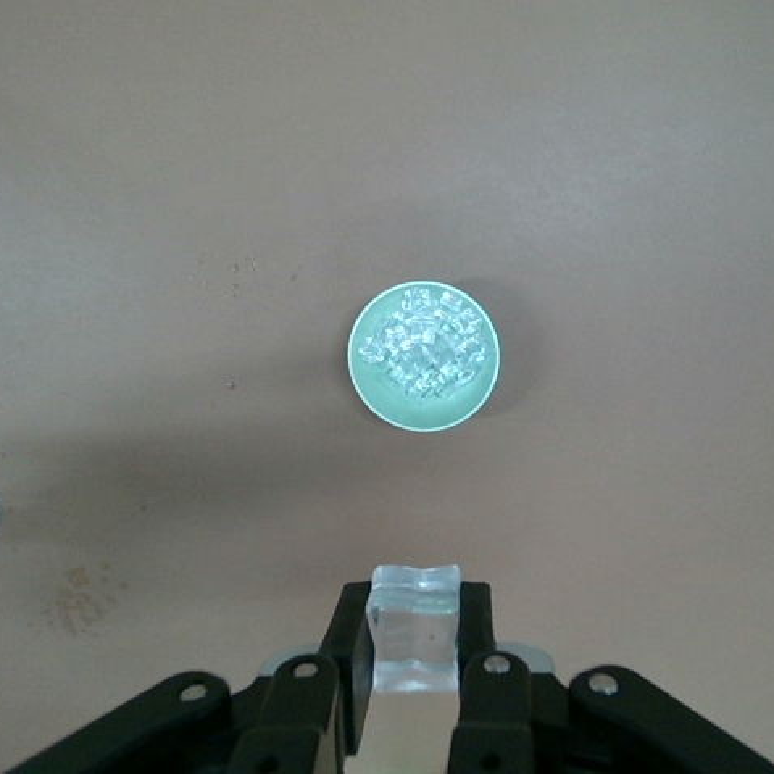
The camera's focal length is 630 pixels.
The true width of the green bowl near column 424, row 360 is 13.7 centimeters.
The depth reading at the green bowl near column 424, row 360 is 57.4 centimeters.
